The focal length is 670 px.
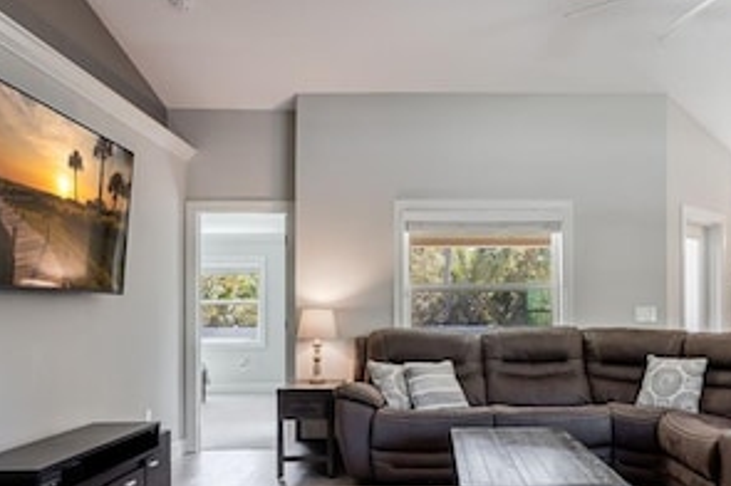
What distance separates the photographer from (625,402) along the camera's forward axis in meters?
4.78

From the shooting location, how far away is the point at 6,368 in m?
3.52

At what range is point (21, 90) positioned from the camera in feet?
12.0

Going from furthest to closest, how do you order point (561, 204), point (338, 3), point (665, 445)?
1. point (561, 204)
2. point (338, 3)
3. point (665, 445)

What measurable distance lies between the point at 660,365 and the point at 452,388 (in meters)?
1.58

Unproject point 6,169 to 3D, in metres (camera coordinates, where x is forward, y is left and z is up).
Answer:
(3.28, 1.57, 0.30)

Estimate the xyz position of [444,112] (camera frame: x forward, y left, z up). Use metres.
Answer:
(5.75, -0.71, 1.08)

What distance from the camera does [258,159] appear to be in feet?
19.9

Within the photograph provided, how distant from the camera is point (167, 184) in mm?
5734

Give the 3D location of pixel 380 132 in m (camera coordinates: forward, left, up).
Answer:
(5.78, -0.17, 0.90)

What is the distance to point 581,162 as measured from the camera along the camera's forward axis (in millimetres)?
5599

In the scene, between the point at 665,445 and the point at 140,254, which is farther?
the point at 140,254

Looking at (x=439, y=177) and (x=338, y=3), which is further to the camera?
(x=439, y=177)

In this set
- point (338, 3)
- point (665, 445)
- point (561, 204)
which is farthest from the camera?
point (561, 204)

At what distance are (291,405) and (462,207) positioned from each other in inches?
85.6

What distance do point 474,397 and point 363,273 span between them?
1421 millimetres

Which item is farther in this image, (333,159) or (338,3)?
(333,159)

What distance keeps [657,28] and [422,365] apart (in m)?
2.98

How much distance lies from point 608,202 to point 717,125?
4.82 feet

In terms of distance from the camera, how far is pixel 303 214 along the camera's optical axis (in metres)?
5.76

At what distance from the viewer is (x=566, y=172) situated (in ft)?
18.4

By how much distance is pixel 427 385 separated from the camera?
4827 millimetres

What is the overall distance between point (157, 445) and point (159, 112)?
9.74 ft
